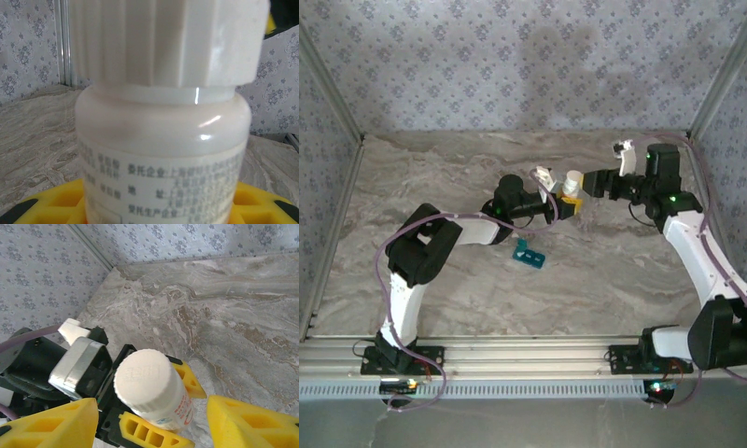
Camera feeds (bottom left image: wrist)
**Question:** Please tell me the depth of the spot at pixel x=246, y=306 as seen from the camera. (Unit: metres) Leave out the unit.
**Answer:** 0.380

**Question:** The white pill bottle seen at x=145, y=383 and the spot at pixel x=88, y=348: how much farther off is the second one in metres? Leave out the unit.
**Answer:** 0.025

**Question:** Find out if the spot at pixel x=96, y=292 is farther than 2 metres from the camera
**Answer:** No.

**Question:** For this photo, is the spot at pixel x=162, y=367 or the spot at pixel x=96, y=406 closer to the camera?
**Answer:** spot at pixel x=96, y=406

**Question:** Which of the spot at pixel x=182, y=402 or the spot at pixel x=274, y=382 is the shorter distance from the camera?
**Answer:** spot at pixel x=182, y=402

